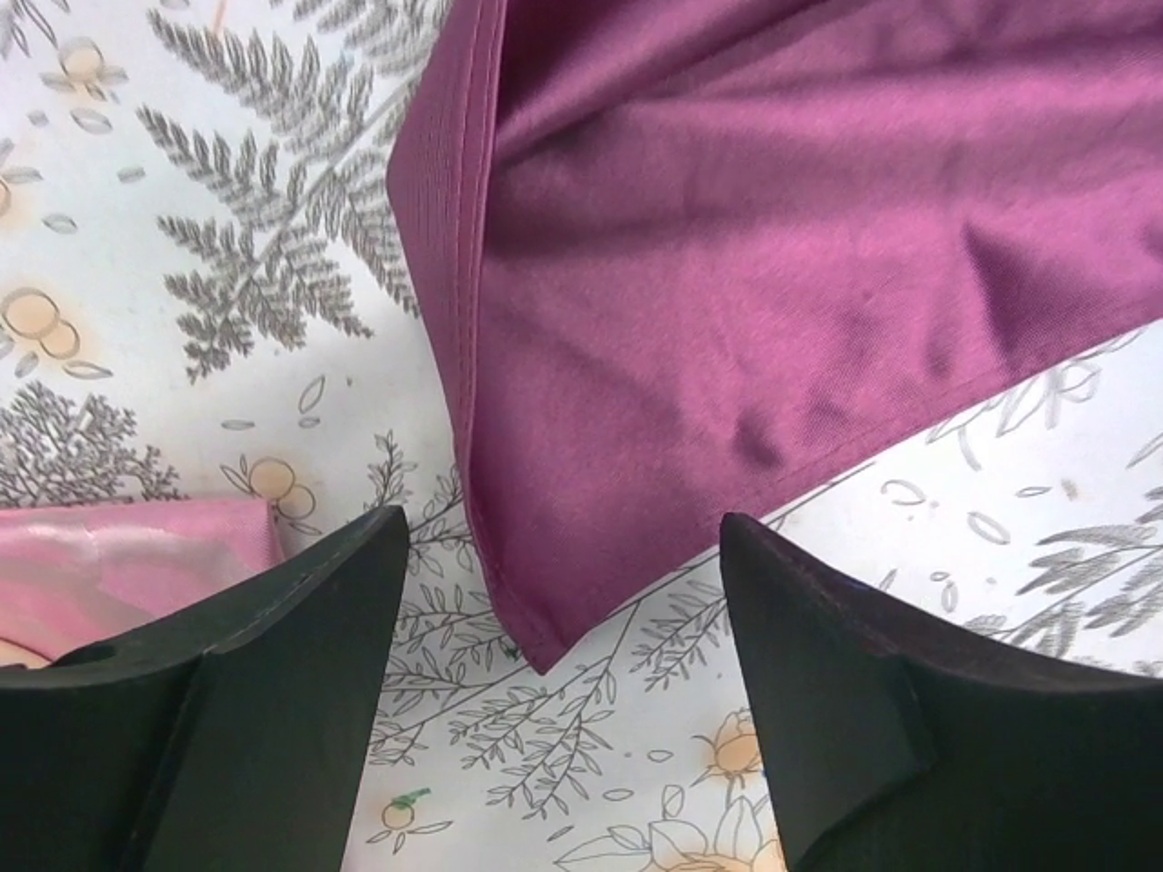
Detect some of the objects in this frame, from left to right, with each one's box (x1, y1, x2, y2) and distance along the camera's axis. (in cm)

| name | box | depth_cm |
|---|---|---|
| pink plastic packet | [0, 500, 283, 667] | 14.5 |
| purple cloth | [389, 0, 1163, 670] | 15.2 |

